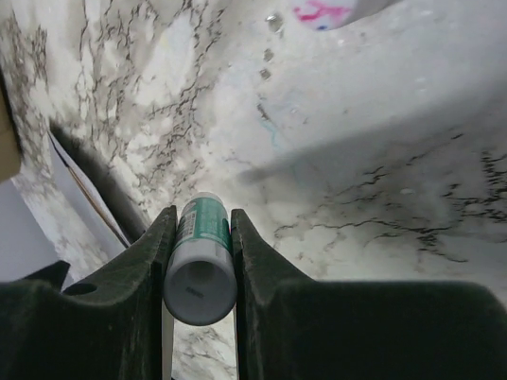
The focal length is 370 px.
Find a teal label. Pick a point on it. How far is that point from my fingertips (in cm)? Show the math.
Where the fingertips would meet: pixel (209, 216), depth ≈ 14.9 cm
Teal label: pixel (203, 221), depth ≈ 12.1 cm
Ahead = object depth - fingertip depth = 12.1 - 14.9 = -2.8 cm
Right of the fingertips ≈ -0.1 cm
Down from the fingertips ≈ -0.2 cm
Total distance = √(ahead² + right² + down²) = √((-2.8)² + (-0.1)² + (-0.2)²) = 2.8 cm
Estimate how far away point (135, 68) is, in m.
0.20
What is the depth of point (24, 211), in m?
0.75
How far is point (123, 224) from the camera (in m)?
0.34
